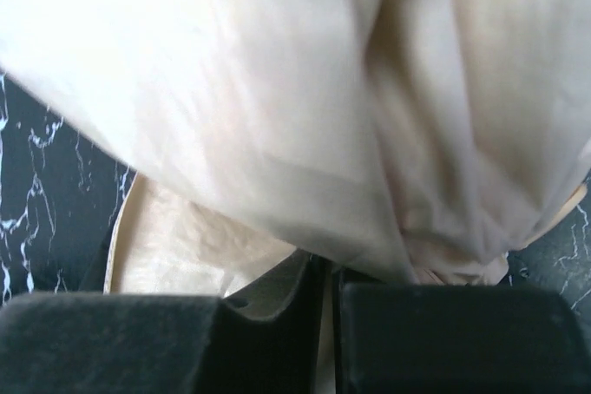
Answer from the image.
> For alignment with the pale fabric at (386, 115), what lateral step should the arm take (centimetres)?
1.8 centimetres to the right.
